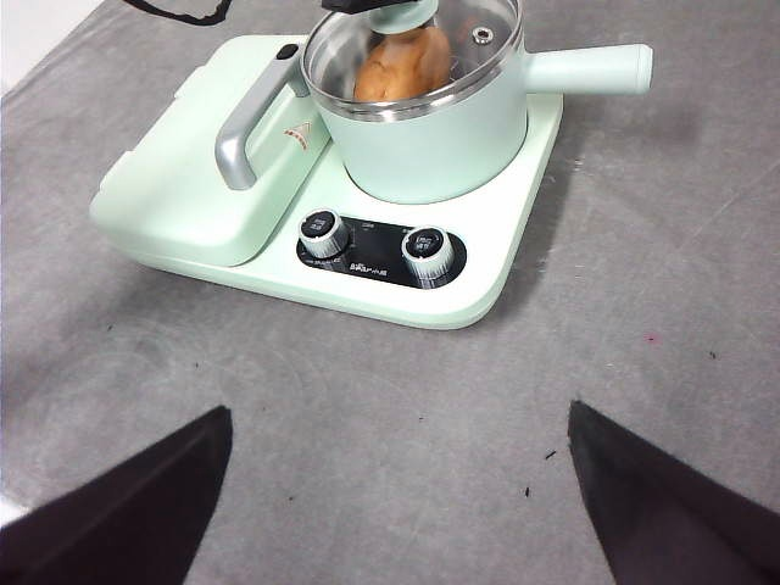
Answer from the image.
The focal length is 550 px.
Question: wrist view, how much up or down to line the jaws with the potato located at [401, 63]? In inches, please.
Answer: 3.2 inches up

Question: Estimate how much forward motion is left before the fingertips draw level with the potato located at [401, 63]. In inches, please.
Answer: 11.9 inches

